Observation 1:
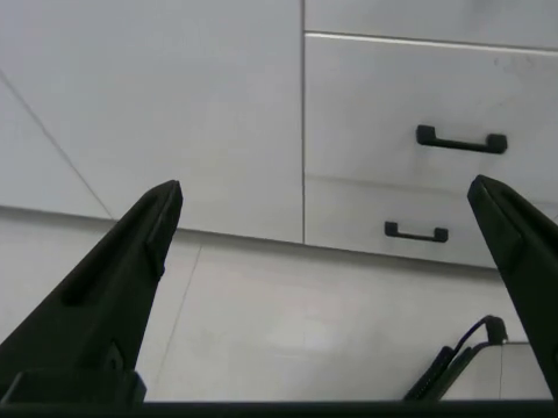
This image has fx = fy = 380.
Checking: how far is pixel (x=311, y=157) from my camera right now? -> About 54.0cm
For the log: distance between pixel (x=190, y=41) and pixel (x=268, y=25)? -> About 8.9cm
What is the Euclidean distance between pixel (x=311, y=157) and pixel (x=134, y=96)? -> About 24.4cm
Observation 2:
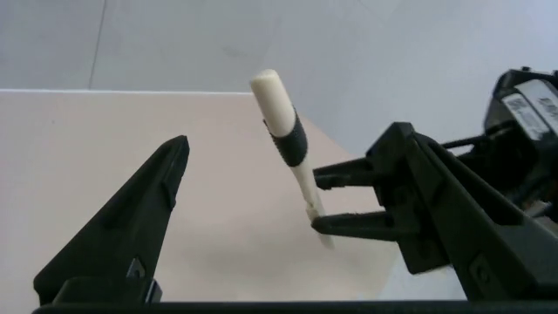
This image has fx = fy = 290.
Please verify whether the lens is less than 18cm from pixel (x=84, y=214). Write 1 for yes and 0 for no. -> 0
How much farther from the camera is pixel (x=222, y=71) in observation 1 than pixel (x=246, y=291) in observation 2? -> 7.5cm
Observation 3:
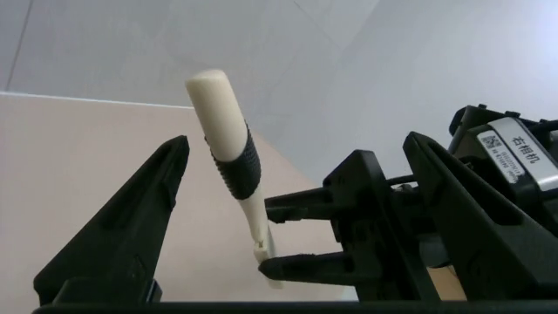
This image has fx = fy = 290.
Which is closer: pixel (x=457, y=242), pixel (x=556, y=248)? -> Pixel (x=556, y=248)
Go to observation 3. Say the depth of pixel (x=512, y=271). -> About 7.1cm
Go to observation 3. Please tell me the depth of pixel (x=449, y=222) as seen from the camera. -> About 9.9cm
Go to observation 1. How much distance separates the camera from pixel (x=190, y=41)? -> About 42.3cm
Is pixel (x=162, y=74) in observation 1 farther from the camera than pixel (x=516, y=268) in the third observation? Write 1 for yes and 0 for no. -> 1
